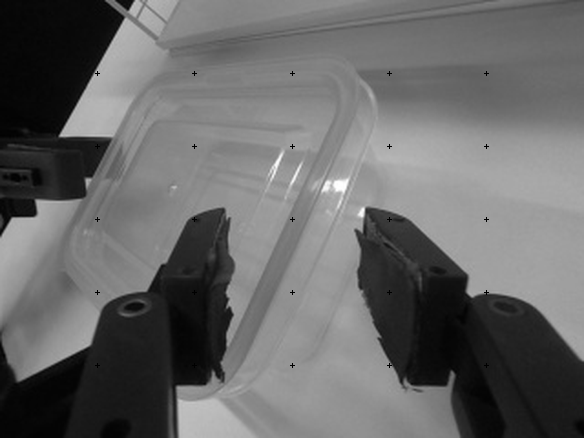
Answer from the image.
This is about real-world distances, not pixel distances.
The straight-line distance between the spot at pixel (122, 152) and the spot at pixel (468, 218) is 0.164 m.
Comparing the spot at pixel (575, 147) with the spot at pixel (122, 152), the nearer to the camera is the spot at pixel (575, 147).
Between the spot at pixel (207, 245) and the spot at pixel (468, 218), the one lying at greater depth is the spot at pixel (468, 218).
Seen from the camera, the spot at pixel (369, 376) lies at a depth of 0.132 m.
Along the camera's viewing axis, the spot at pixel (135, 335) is 0.062 m out.
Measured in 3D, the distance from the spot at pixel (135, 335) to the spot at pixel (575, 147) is 0.129 m.
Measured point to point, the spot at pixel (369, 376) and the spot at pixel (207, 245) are 0.079 m apart.
